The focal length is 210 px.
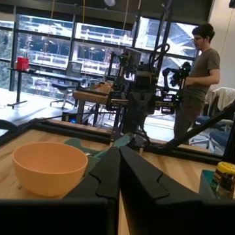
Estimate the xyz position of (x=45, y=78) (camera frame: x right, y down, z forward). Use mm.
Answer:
(-1512, -826, 4327)

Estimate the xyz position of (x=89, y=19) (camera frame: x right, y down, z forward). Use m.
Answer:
(-0.599, -2.085, 4.492)

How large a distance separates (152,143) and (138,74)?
314mm

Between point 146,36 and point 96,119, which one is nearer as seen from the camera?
point 96,119

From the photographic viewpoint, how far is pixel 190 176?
0.633 meters

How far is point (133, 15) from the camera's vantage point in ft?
14.718

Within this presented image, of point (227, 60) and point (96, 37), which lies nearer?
point (227, 60)

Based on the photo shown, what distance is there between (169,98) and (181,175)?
228 millimetres

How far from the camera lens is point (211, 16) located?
407.7cm

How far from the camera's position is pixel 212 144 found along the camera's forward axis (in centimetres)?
317.5

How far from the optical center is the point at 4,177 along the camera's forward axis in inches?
17.36

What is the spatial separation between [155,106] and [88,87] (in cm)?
176.7

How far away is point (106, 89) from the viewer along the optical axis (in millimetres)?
2276

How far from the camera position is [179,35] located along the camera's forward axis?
4.610 meters

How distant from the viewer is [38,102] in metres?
4.645

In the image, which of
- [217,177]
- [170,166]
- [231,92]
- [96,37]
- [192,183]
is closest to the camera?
[217,177]

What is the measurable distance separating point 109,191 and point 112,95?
0.543 metres

